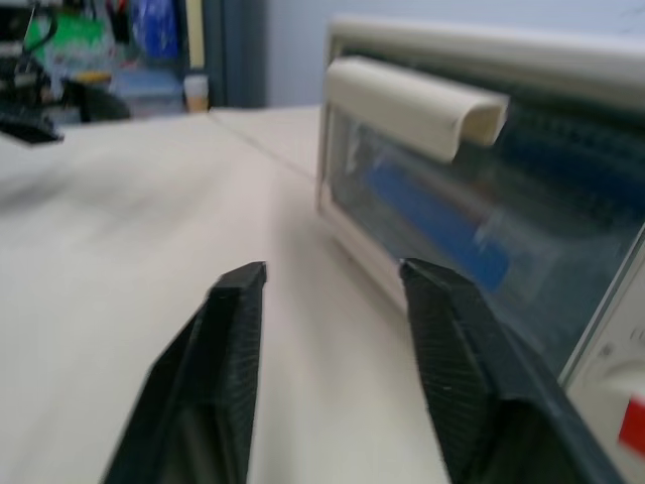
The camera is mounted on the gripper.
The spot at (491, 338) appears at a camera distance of 0.06 metres.
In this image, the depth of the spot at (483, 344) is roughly 0.06 metres.
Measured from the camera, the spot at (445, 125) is 0.17 metres away.
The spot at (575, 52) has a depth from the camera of 0.16 metres.
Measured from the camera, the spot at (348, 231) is 0.31 metres away.
